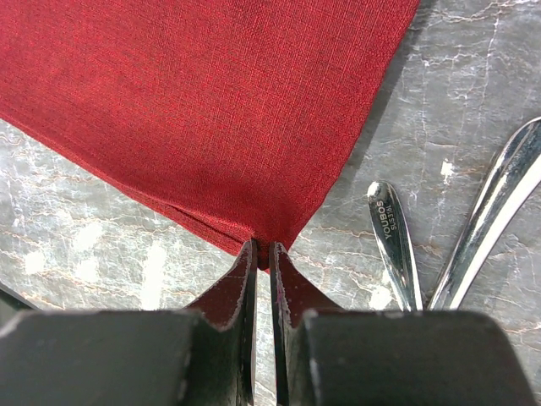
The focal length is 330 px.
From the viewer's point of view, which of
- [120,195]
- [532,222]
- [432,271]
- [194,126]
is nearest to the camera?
[532,222]

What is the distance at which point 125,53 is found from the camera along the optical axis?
0.647 ft

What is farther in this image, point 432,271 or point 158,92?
point 158,92

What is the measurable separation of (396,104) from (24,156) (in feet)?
0.920

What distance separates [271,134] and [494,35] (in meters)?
0.103

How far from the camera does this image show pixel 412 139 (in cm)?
15.0

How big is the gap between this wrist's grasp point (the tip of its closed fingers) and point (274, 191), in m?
0.044

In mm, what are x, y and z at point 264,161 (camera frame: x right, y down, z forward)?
(-3, -23, 180)

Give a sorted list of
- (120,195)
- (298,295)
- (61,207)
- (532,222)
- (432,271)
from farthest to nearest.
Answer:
(61,207) > (120,195) > (432,271) > (532,222) > (298,295)

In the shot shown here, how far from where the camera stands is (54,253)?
286mm

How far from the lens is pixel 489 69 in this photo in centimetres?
13.2

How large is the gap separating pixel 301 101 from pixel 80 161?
0.170m

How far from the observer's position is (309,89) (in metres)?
0.161

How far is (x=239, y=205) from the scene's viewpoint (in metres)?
0.193

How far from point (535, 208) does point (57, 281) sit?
350 millimetres

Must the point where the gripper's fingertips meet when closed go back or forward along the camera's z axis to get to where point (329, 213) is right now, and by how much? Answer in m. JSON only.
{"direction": "forward", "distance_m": 0.027}

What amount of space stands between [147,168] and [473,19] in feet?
0.621

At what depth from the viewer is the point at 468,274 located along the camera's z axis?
0.153 meters

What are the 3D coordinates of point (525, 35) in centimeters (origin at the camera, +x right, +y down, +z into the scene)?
(9.8, -6.4, 12.5)

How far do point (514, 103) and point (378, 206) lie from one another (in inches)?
2.71

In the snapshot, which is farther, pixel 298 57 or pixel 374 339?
pixel 298 57

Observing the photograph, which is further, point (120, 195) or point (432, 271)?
point (120, 195)

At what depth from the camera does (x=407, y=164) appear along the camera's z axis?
154 mm

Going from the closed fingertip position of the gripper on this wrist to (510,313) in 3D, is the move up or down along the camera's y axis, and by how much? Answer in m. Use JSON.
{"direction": "down", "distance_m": 0.031}

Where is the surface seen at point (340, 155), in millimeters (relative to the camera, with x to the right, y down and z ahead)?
(35, -24, 163)

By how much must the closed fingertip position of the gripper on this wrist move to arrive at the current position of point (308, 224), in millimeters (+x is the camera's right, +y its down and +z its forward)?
(24, -9, 34)

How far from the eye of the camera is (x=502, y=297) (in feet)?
0.502
